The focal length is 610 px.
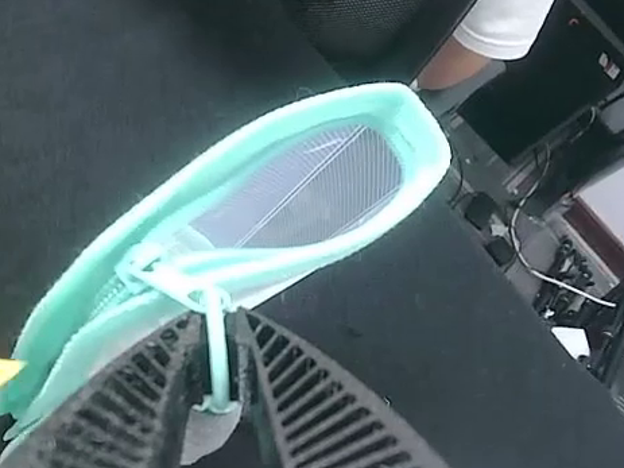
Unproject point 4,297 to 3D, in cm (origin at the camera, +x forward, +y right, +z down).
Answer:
(31.1, -16.1, 3.3)

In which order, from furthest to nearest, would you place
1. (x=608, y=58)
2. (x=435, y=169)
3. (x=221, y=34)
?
(x=608, y=58)
(x=221, y=34)
(x=435, y=169)

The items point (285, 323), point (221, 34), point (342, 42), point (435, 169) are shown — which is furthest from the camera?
point (342, 42)

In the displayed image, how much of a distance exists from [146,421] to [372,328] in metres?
0.324

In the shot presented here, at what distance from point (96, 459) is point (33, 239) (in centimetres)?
28.3

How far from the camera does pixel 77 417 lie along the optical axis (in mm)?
88

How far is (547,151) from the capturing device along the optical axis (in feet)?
6.471

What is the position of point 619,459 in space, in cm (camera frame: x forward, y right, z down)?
(45.3, 21.9, 16.1)

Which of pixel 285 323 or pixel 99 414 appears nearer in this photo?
pixel 99 414

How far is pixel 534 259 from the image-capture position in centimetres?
179.0

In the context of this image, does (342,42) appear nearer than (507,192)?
Yes

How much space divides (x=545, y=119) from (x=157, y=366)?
1866 mm

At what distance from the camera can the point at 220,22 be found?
0.489 m

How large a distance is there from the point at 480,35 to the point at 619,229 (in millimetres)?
1533

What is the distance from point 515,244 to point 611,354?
366 mm

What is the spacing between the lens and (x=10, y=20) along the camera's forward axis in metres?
0.397

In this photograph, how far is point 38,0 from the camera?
0.415 meters

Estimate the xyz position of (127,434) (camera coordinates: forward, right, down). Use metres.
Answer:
(0.088, -0.027, 0.029)

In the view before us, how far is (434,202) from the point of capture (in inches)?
19.31

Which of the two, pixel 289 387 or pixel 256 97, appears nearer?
pixel 289 387

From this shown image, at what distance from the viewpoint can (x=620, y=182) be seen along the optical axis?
1.897m

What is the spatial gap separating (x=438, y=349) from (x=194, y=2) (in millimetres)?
325

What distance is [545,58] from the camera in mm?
1734
